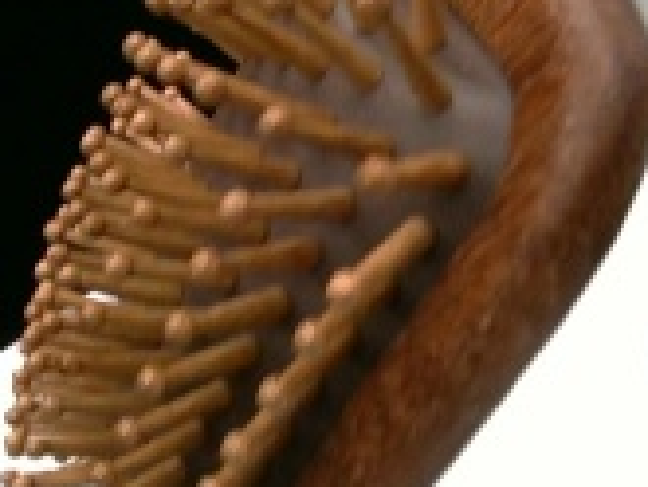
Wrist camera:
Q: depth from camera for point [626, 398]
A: 30.9 cm.
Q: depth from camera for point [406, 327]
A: 8.3 cm.
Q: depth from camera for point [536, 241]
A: 7.3 cm.
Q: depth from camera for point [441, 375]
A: 7.8 cm.
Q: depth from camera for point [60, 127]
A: 128.5 cm.
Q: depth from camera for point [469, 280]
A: 7.7 cm.
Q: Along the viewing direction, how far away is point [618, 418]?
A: 30.3 cm.
